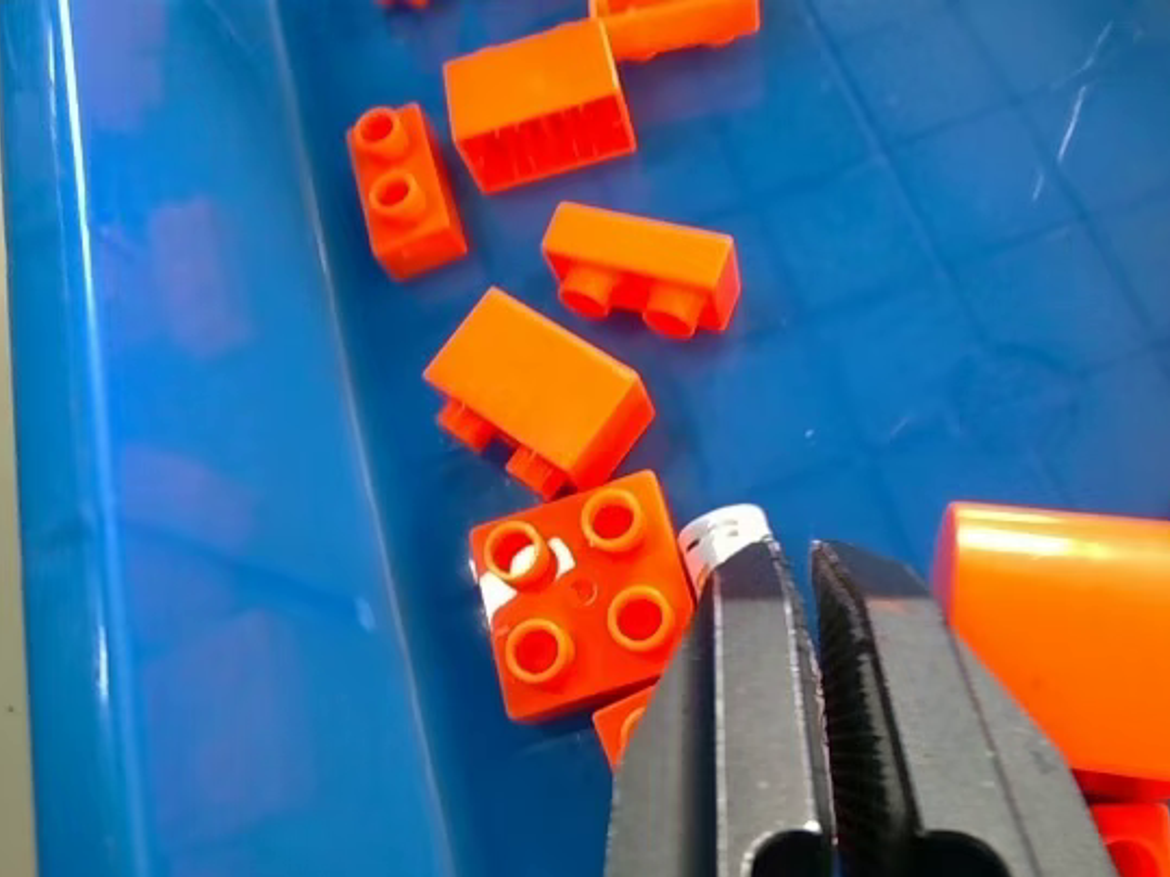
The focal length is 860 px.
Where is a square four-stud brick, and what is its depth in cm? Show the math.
Position in the image: (578, 606)
Edges: (556, 501), (611, 698)
Size in the image = √((611 − 556)² + (698 − 501)²) = 205 px
True size ≈ 3.2 cm
Depth = focal length × true size / size in the image = 860 × 3.2 / 205 = 13.4 cm
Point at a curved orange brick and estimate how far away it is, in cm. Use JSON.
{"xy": [1095, 643], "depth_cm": 10.0}
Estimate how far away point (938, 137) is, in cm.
15.9
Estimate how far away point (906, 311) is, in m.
0.148
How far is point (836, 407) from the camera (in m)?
0.144
